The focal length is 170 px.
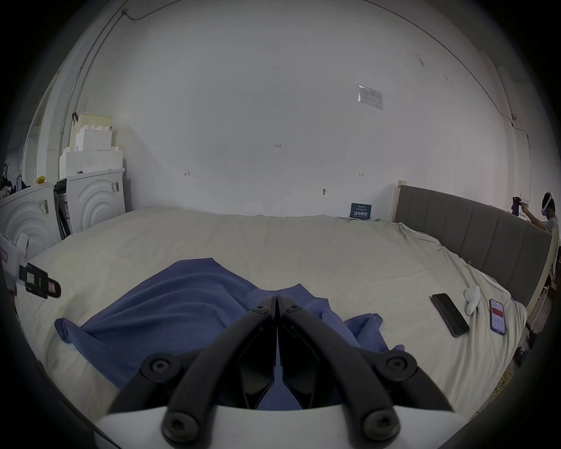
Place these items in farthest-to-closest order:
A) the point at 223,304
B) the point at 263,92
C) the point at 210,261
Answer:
the point at 263,92, the point at 210,261, the point at 223,304

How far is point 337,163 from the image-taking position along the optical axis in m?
1.06

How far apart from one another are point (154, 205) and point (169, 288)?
3.667 feet

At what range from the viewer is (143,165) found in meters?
0.99

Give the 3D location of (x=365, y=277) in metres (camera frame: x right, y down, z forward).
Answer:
(0.250, 0.154, 0.437)

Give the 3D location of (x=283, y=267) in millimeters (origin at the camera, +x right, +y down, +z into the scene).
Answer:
(8, 124, 481)

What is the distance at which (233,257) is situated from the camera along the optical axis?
1.655 feet

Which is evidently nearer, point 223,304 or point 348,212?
point 223,304

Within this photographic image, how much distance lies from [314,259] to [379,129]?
113.7cm

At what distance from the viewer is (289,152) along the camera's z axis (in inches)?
40.56

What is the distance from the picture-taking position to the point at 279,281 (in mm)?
414

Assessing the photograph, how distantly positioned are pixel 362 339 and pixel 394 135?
4.620 feet

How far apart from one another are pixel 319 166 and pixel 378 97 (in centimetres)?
79.8

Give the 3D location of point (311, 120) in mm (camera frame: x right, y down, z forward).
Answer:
(205, -703, 965)

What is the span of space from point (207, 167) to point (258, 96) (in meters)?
0.60

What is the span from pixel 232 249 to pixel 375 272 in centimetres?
48.1

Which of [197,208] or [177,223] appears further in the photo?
[197,208]

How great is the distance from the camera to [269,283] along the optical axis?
40.4 cm

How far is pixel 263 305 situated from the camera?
9.3cm

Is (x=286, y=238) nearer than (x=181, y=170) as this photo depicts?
Yes

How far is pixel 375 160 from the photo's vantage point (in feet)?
3.45

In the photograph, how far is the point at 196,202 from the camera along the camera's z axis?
3.627 ft

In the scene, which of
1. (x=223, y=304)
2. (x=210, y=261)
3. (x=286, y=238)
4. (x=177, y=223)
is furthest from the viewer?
(x=177, y=223)
